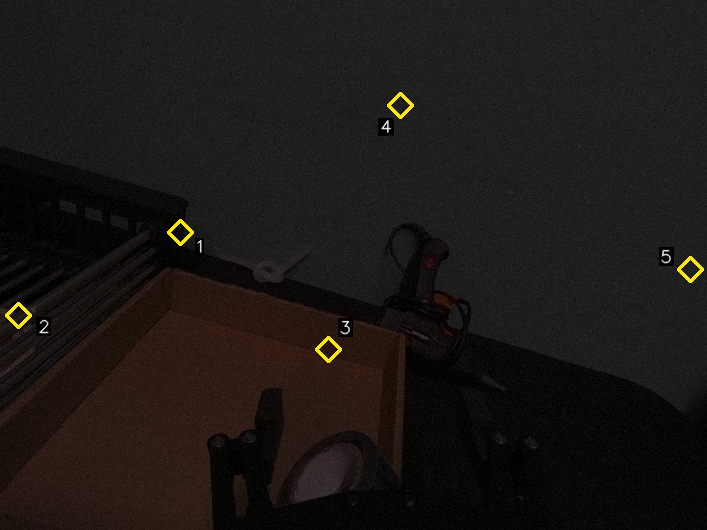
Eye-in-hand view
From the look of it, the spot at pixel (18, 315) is 21.3cm from the camera.
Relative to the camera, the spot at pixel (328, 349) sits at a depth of 35.9cm.
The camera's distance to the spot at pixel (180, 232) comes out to 34.7cm.
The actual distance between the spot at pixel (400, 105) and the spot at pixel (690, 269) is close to 29.1cm.
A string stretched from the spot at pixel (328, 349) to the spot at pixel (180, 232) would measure 15.2cm.
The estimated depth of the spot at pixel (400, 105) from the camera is 35.7cm.
